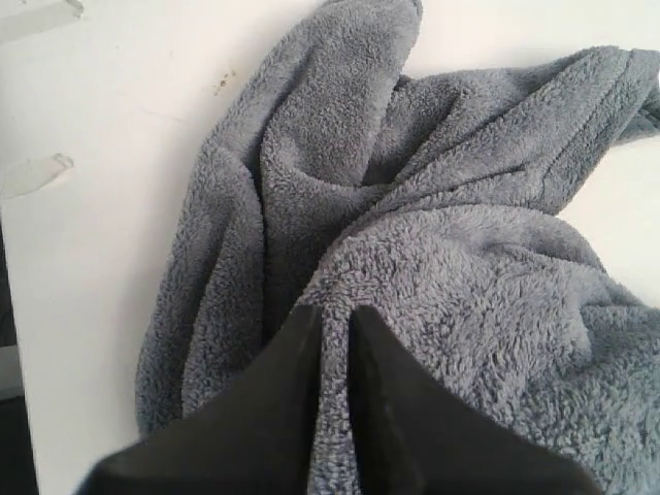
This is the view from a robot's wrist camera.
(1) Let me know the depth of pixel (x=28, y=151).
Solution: 29 centimeters
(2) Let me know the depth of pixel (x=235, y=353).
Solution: 22 centimeters
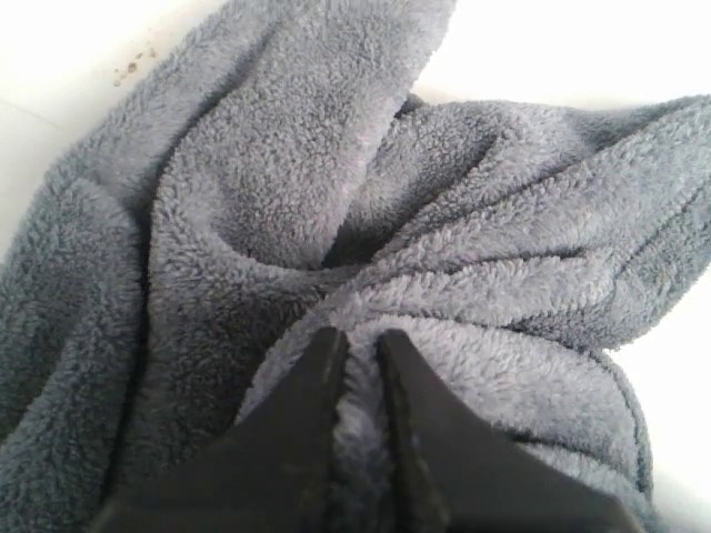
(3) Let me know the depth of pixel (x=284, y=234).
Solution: 17 centimeters
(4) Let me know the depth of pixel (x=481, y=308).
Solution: 15 centimeters
